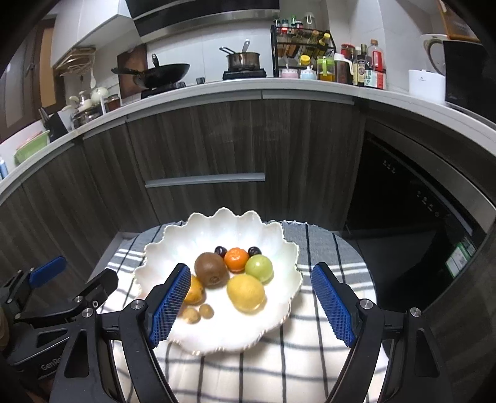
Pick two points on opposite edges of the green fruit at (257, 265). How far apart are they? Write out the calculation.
Physical size ≈ 4.7 cm
Endpoints: (247, 260), (272, 274)
Size in pixels = √((272 − 247)² + (274 − 260)²) = 29 px
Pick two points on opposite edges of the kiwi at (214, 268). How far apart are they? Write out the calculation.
Physical size ≈ 5.3 cm
Endpoints: (196, 276), (225, 264)
Size in pixels = √((225 − 196)² + (276 − 264)²) = 31 px
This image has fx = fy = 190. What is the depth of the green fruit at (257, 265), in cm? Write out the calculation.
Depth = focal length × physical size ÷ size in pixels = 190 × 4.7 ÷ 29 = 30.8 cm
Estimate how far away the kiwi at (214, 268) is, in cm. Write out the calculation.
Depth = focal length × physical size ÷ size in pixels = 190 × 5.3 ÷ 31 = 32.5 cm
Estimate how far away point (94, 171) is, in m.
0.778
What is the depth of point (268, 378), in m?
0.196
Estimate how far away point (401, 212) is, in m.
0.424
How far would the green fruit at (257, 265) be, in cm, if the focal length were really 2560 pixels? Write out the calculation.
Depth = focal length × physical size ÷ size in pixels = 2560 × 4.7 ÷ 29 = 414.9 cm
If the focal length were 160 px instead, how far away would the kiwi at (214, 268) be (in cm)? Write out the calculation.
Depth = focal length × physical size ÷ size in pixels = 160 × 5.3 ÷ 31 = 27.4 cm
